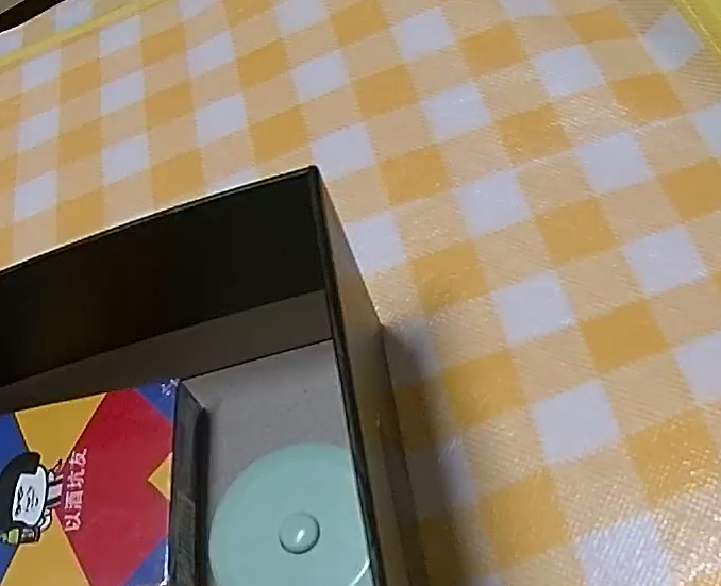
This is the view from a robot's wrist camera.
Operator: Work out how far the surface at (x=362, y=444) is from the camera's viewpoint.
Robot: approx. 127 millimetres
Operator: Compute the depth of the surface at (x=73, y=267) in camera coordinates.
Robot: approx. 191 millimetres
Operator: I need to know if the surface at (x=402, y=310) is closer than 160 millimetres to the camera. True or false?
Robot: false
